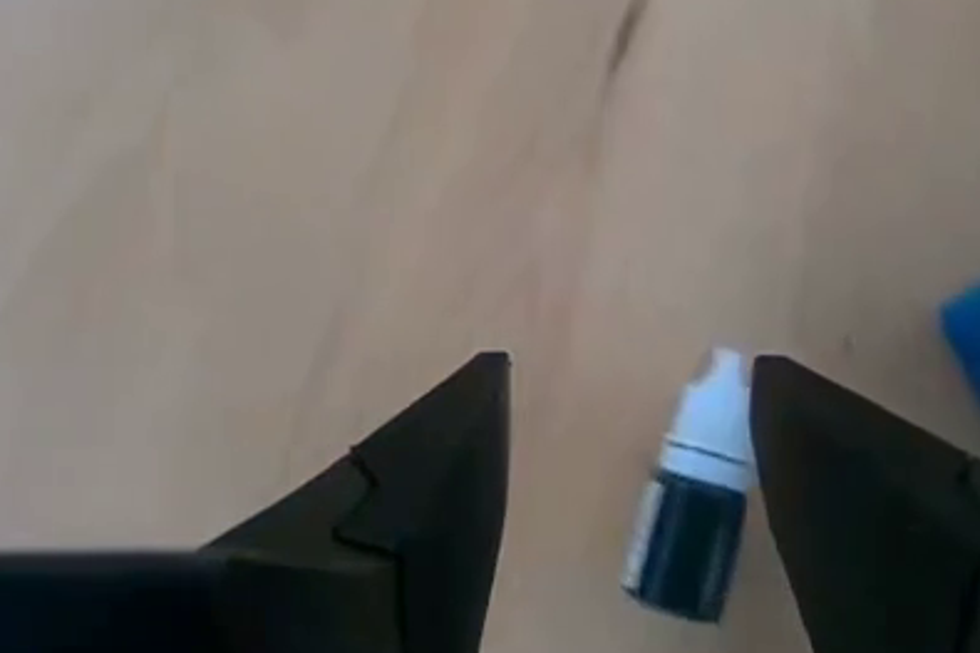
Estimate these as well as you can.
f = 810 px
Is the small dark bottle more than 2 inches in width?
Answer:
no
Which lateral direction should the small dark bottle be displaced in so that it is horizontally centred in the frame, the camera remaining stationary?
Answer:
left
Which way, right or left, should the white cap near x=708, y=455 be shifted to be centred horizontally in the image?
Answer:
left
